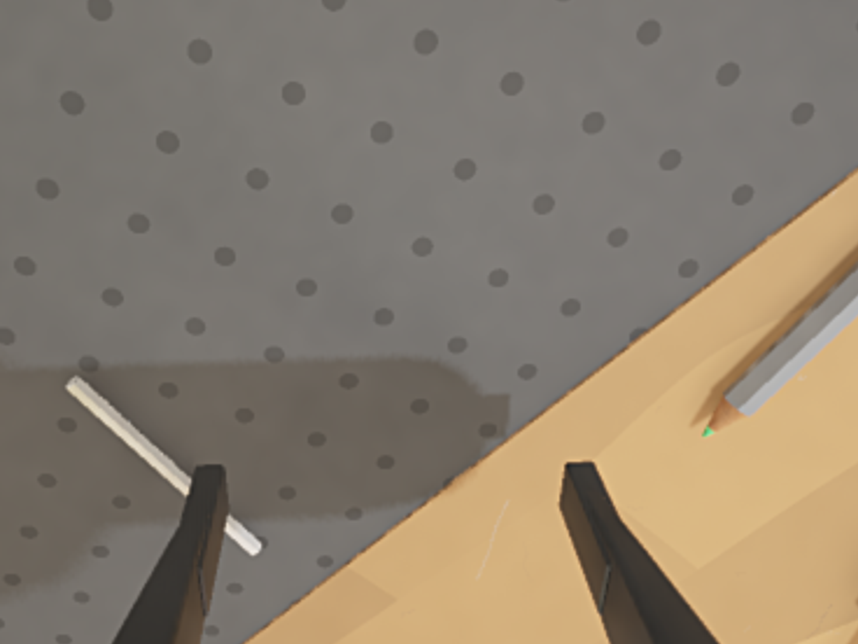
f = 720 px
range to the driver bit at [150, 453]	7.4 inches
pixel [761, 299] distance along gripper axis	1.1 inches
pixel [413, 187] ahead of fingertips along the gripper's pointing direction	1.0 inches
